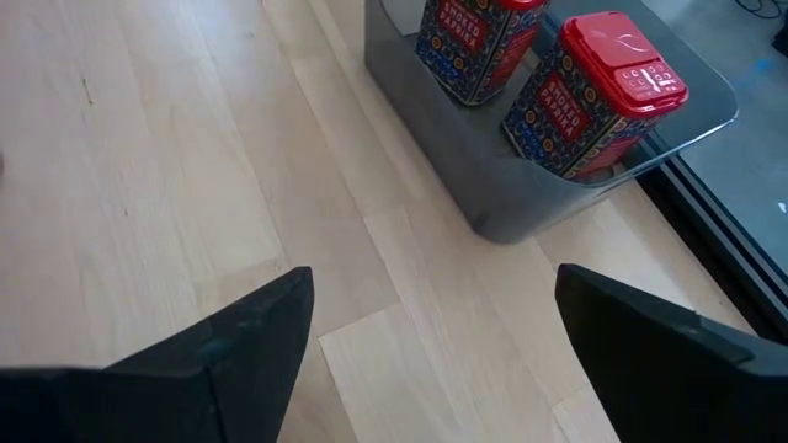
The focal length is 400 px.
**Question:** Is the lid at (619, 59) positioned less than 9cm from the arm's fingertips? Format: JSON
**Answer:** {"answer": false}

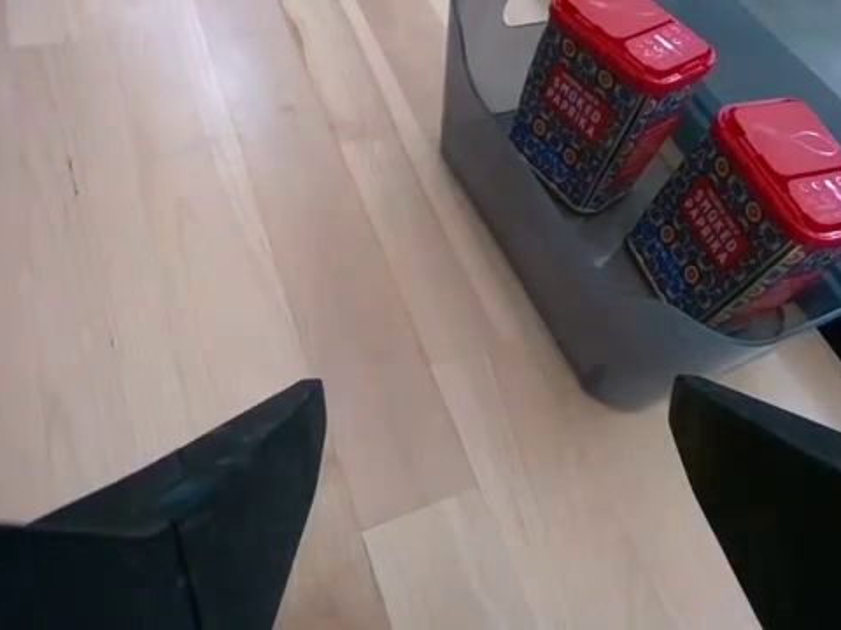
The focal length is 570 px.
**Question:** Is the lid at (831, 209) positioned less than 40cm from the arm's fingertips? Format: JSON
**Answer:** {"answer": true}

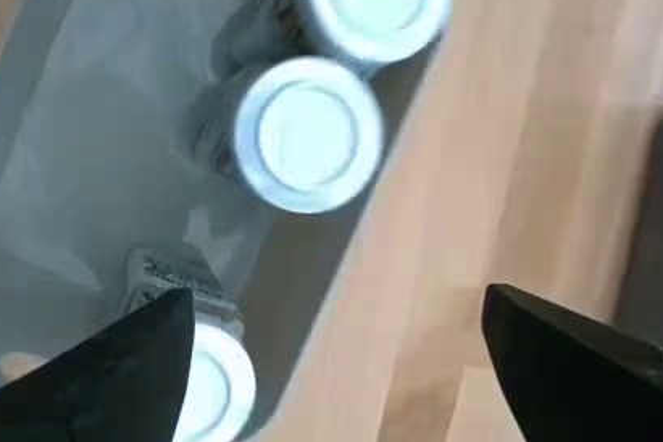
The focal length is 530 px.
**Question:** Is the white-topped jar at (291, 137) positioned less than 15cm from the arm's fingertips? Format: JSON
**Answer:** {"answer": true}

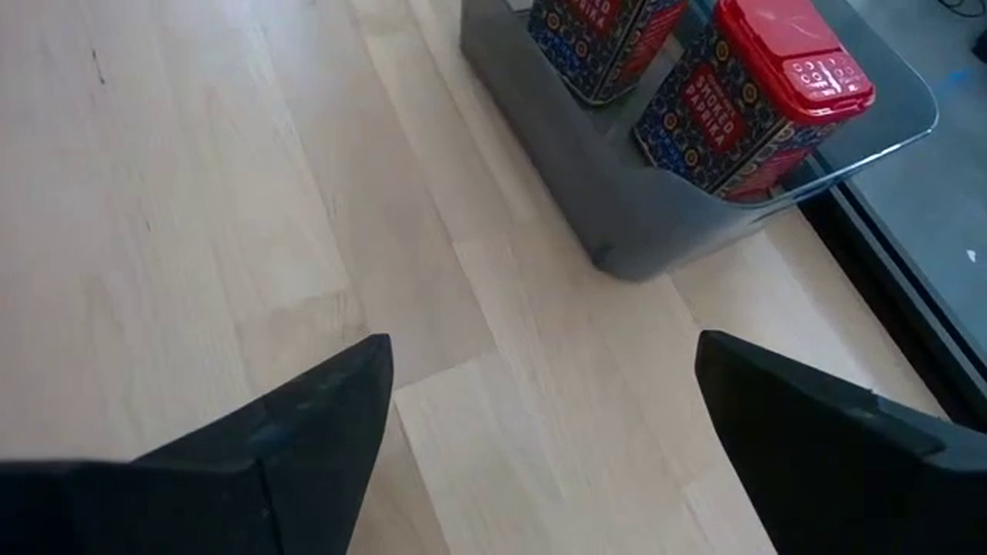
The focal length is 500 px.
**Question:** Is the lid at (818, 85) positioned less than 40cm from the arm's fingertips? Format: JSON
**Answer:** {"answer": true}

